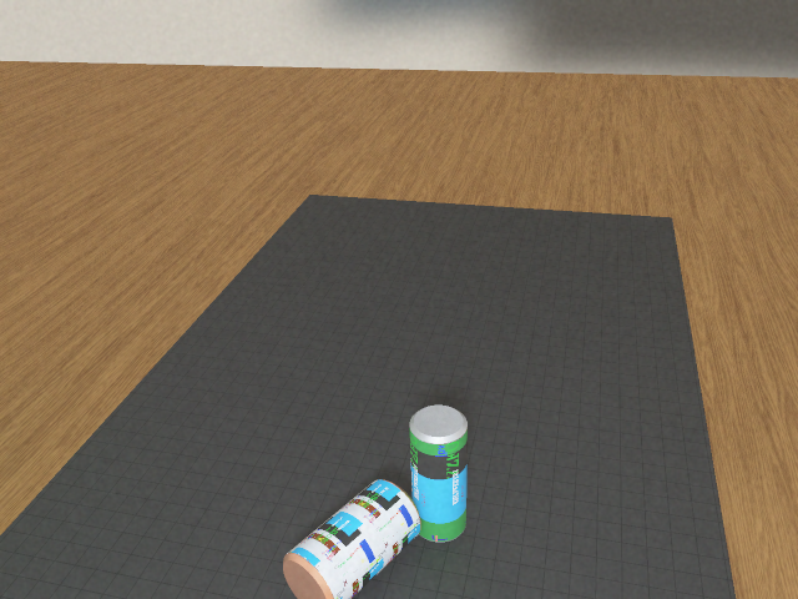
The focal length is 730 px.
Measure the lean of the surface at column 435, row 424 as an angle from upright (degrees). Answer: 90
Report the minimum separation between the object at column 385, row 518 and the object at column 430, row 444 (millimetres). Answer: 5
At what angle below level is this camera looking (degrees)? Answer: 31
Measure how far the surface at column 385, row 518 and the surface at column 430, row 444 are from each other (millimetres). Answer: 83
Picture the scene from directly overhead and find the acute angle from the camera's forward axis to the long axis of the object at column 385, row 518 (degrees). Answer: 42
